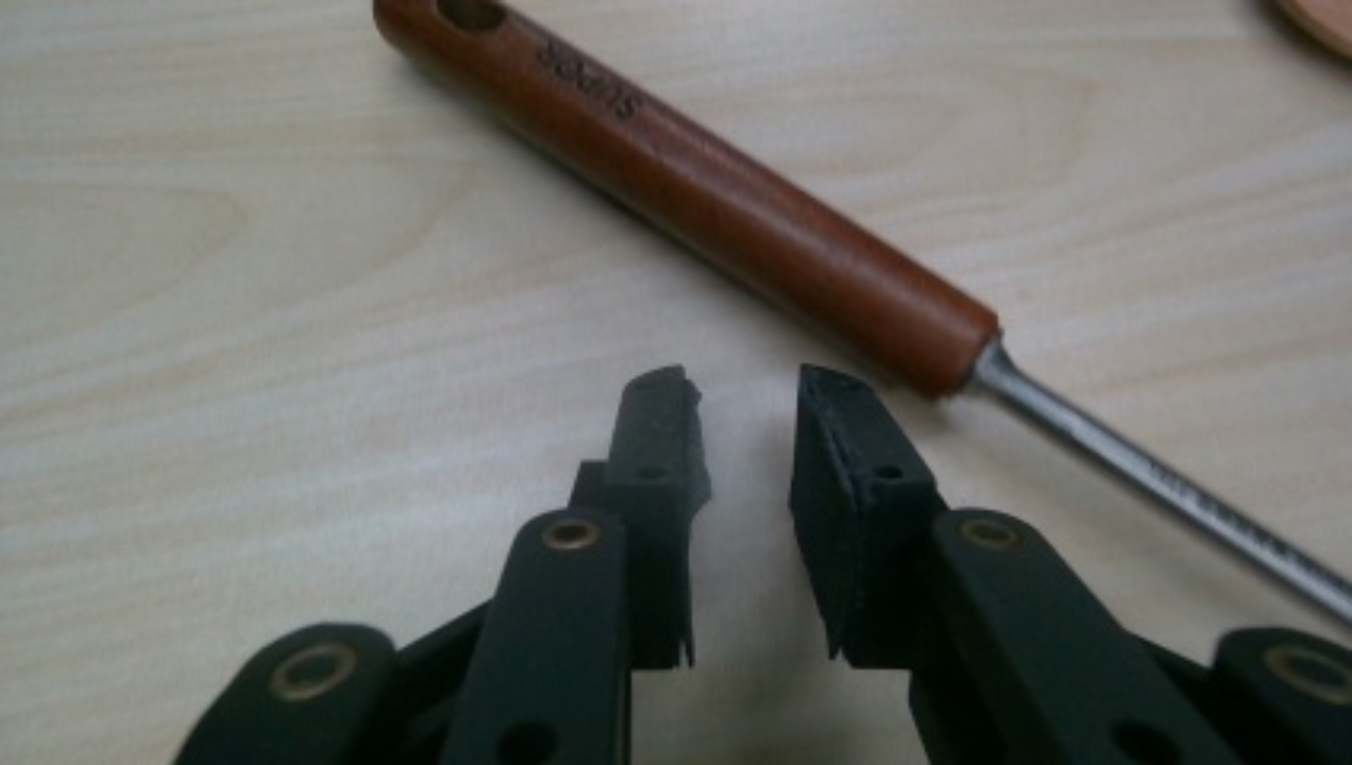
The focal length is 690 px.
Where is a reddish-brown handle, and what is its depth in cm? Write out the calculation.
Location: (658, 164)
Opposite edges: (653, 221), (709, 132)
Size in pixels = √((709 − 653)² + (221 − 132)²) = 105 px
Actual size ≈ 1.5 cm
Distance = focal length × actual size / size in pixels = 690 × 1.5 / 105 = 9.9 cm
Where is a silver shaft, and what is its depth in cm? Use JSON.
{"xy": [1280, 559], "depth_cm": 9.9}
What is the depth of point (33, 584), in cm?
10.5
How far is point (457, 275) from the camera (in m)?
0.123
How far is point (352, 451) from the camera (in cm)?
11.3
